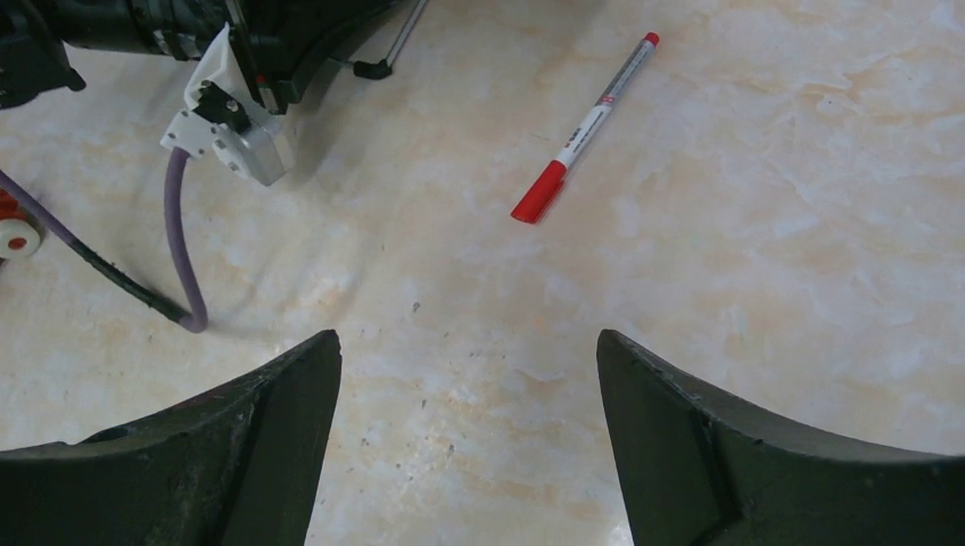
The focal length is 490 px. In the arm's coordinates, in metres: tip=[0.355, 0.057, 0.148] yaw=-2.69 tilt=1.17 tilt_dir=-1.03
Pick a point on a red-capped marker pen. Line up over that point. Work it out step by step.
Red-capped marker pen: pixel (527, 213)
Where the gripper would land: (518, 380)
Offset right in the image ≈ 0.009 m
Offset up in the image ≈ 0.094 m
Image right, in the arm's axes = (cos(yaw), sin(yaw)) = (cos(-2.69), sin(-2.69)) = (-0.900, -0.436)
Image up, in the arm's axes = (-sin(yaw), cos(yaw)) = (0.436, -0.900)
Move = offset right · image right + offset up · image up = 0.009 · (-0.900, -0.436) + 0.094 · (0.436, -0.900) = (0.033, -0.089) m
New position = tip + move = (0.355, 0.057) + (0.033, -0.089) = (0.388, -0.032) m
Distance to move = √(0.033² + (-0.089)²) = 0.095 m
Lined up to begin with (within 0.02 m)? 0.095 ≥ 0.02, so no
